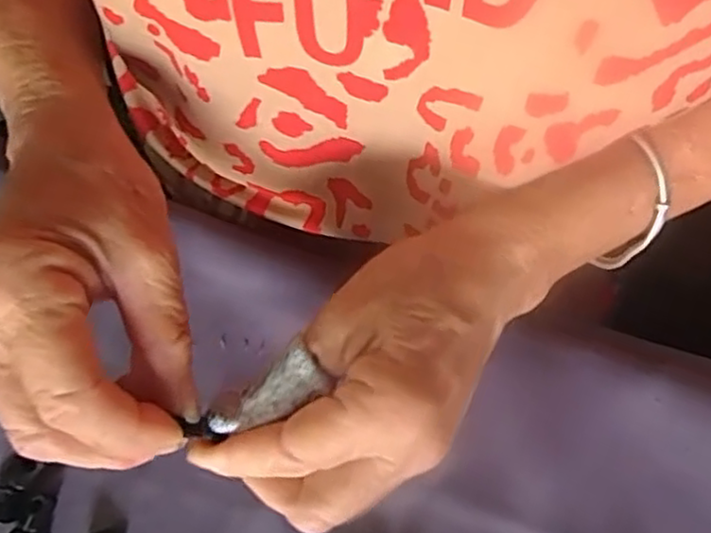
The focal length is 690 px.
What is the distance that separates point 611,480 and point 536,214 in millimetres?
129

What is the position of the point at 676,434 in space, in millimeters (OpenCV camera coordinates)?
(139, 73, 301)

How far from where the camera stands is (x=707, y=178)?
0.878 feet

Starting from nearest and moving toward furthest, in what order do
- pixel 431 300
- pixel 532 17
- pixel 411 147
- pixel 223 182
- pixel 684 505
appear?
1. pixel 532 17
2. pixel 431 300
3. pixel 411 147
4. pixel 684 505
5. pixel 223 182

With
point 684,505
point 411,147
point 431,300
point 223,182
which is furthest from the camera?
point 223,182

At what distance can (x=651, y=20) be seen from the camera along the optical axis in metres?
0.19

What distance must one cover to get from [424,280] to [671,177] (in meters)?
0.11

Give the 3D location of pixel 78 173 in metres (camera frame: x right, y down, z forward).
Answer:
(-0.088, -0.030, 0.218)

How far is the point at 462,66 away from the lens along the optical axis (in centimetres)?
21.7

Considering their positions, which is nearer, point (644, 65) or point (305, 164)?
point (644, 65)

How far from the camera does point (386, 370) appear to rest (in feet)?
0.70

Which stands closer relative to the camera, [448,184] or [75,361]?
[75,361]

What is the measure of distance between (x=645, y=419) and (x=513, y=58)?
0.590 ft

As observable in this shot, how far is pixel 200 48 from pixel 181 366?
108 mm

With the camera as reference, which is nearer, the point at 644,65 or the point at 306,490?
the point at 644,65

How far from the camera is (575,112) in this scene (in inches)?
8.43

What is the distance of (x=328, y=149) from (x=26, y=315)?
13.6cm

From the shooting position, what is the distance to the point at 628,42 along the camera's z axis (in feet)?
0.63

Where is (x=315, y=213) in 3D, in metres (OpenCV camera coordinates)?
(-0.019, -0.026, 0.328)

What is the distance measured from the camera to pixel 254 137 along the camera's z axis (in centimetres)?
28.3

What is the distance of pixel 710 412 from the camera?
11.86 inches

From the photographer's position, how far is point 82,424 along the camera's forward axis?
0.20 meters

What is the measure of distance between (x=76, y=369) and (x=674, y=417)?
0.25 m
